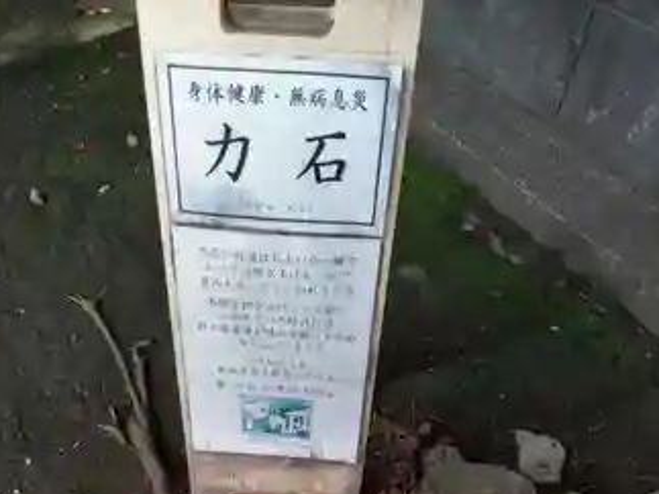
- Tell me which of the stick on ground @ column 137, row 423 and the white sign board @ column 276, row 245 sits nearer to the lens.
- the white sign board
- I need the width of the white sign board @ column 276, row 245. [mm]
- 242 mm
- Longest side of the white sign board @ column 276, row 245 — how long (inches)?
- 18 in
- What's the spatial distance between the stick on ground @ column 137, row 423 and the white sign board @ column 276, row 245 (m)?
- 0.58 m
